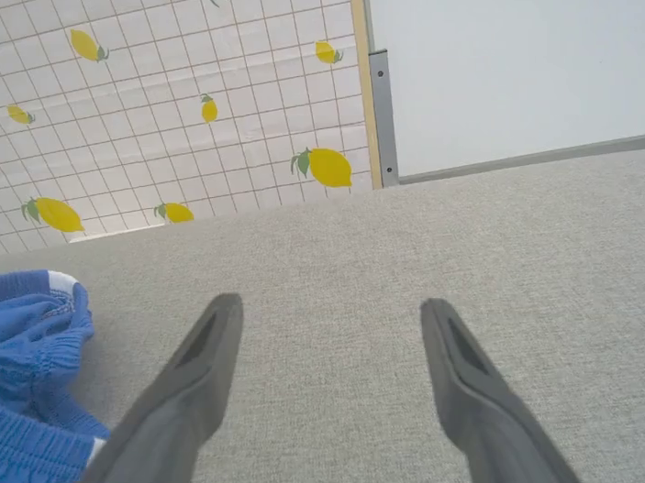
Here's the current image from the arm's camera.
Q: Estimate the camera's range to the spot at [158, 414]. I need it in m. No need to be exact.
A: 0.07
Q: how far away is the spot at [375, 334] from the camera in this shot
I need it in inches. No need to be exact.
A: 9
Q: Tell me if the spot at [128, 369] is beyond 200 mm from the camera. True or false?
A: true
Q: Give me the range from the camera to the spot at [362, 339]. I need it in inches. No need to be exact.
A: 9
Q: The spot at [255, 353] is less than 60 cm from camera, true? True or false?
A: true
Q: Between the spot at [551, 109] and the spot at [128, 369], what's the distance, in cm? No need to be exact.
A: 107
